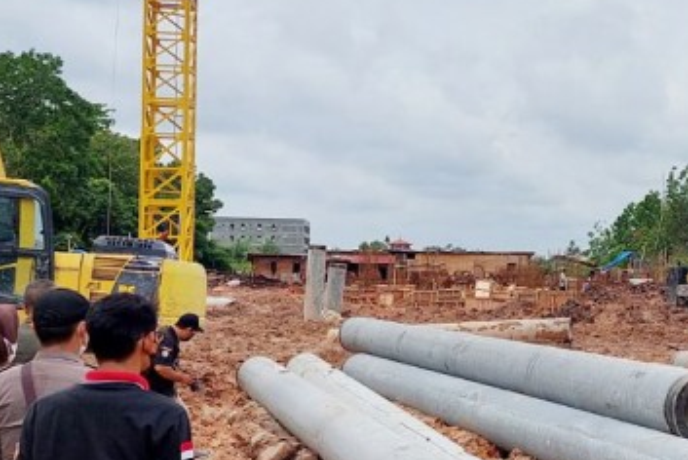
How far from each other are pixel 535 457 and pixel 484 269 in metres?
29.4

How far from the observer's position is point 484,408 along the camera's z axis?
9189mm

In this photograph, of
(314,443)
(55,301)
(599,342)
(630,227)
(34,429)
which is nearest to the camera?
(34,429)

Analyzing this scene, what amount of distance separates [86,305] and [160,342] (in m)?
3.53

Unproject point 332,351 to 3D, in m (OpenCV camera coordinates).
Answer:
(-0.18, 1.93, 15.53)

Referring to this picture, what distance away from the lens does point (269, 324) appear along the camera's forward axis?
21.7m

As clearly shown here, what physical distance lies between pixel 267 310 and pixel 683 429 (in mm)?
19577

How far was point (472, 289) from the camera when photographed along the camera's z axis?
1176 inches

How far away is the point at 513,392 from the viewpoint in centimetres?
933

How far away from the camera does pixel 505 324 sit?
1868 centimetres

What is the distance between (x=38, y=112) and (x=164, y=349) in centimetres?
4123

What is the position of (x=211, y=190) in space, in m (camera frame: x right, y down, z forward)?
(-7.60, -2.30, 57.52)

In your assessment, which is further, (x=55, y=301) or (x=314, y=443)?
(x=314, y=443)

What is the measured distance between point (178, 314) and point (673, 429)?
25.3ft

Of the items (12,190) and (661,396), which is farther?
(12,190)

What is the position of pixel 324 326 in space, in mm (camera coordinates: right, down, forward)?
(-406, 2062, 21019)

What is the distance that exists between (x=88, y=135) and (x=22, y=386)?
4609 cm

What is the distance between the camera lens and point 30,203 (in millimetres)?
10205

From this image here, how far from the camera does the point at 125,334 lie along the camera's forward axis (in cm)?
306

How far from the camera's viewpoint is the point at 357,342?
44.6 feet

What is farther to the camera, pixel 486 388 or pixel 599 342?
pixel 599 342

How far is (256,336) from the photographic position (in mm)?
18951

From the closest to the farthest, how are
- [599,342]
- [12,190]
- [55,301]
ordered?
1. [55,301]
2. [12,190]
3. [599,342]
